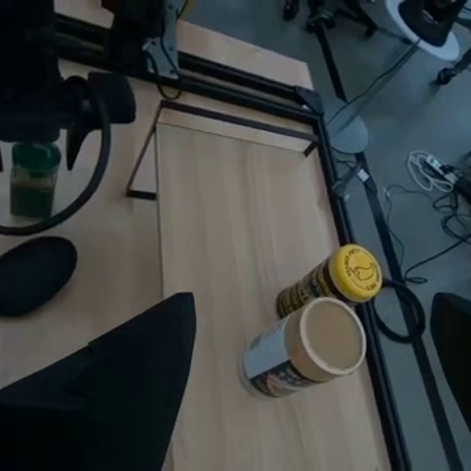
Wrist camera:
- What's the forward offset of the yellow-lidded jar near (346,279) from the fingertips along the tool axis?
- 22.3cm
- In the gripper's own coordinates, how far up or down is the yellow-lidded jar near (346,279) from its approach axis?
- down 10.1cm
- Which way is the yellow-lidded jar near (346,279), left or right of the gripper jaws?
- right
